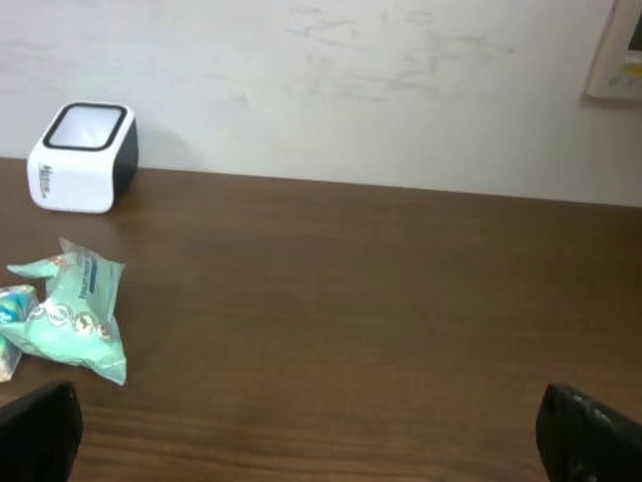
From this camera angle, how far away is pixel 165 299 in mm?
386

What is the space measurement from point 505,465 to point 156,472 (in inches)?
7.98

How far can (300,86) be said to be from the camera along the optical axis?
569 mm

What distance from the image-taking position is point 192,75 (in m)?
0.56

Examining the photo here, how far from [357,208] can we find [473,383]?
10.85 inches

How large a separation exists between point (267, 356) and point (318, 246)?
16.6 cm

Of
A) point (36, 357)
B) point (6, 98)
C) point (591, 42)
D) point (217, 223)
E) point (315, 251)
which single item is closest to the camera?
point (36, 357)

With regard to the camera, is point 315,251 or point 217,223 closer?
point 315,251

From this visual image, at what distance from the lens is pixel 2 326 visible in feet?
0.95

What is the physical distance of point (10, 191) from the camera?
20.77 inches

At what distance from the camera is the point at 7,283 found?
38.4 cm

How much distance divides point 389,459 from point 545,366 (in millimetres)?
157

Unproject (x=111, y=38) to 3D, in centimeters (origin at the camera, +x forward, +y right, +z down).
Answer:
(54.0, -25.0, -24.2)

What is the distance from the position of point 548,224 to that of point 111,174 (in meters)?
0.51

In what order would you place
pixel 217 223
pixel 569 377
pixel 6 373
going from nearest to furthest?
1. pixel 6 373
2. pixel 569 377
3. pixel 217 223

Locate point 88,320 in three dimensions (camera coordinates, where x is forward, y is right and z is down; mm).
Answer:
(297, -151, 52)

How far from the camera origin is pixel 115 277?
13.57 inches

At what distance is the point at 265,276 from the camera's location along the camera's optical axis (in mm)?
427

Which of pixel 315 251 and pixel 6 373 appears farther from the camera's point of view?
pixel 315 251

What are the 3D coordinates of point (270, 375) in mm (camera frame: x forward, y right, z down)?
(324, -35, 93)

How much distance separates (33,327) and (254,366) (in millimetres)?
146

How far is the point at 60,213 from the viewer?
495 millimetres
